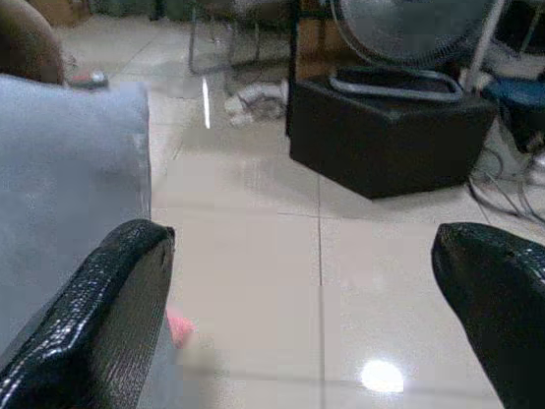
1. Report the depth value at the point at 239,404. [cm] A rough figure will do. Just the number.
79
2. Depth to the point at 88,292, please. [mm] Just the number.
64
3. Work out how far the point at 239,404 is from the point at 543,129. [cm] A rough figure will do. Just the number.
123
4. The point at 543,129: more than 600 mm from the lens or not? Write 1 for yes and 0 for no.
1
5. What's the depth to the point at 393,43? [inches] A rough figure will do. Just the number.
44
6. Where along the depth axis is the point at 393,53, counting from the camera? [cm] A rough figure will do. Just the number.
113
